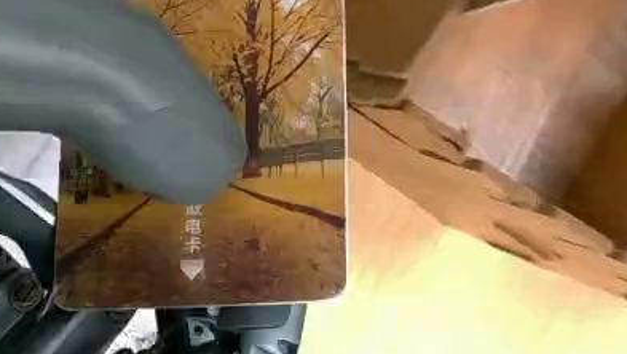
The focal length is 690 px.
Need depth of the card @ column 286, row 80 from the camera. In cm, please.
12.5 cm.
Need depth of the spot at column 362, row 346 from the camera. In cm, please.
33.7 cm.
Need depth of the spot at column 571, row 118 from the camera. In cm, please.
25.4 cm.
Need depth of the spot at column 556, row 48 from the camera. In cm, please.
24.4 cm.
Need depth of the spot at column 375, row 353 from the camera. In cm, please.
34.2 cm.
Need depth of the spot at column 618, row 190 from the camera. In cm, please.
24.2 cm.
